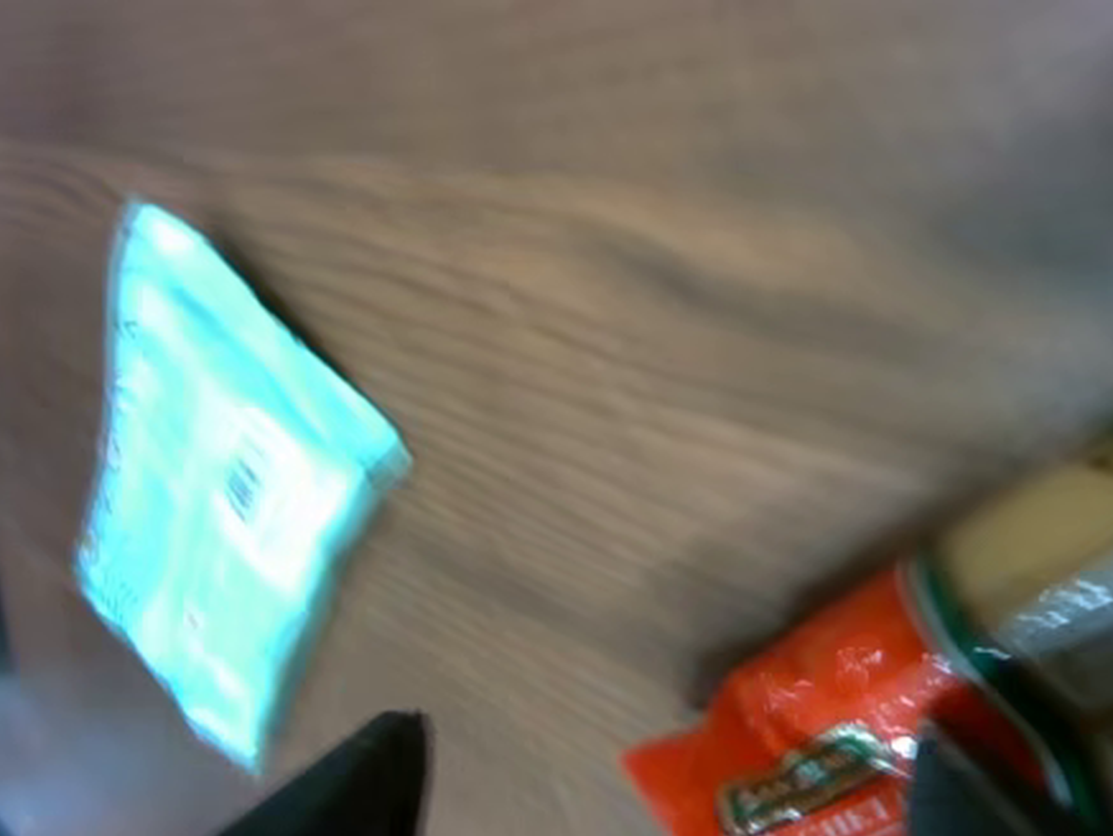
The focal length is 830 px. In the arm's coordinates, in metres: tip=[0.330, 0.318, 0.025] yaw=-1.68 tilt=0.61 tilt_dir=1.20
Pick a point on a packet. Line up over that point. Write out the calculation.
Packet: pixel (255, 457)
Spot straight below the gripper: (757, 672)
Gap right in the picture: about -0.125 m
Gap up in the picture: about 0.010 m
Picture right, in the arm's axes = (cos(yaw), sin(yaw)) = (cos(-1.68), sin(-1.68)) = (-0.109, -0.994)
Picture up, in the arm's axes = (-sin(yaw), cos(yaw)) = (0.994, -0.109)
Move = gap right * picture right + gap up * picture up = -0.125 * (-0.109, -0.994) + 0.010 * (0.994, -0.109) = (0.024, 0.123) m
Goal = tip + move = (0.330, 0.318) + (0.024, 0.123) = (0.354, 0.441) m
Length of the move = sqrt(0.024^2 + 0.123^2) = 0.125 m
Lined up before moving (within 0.02 m)? 0.125 >= 0.02, so no
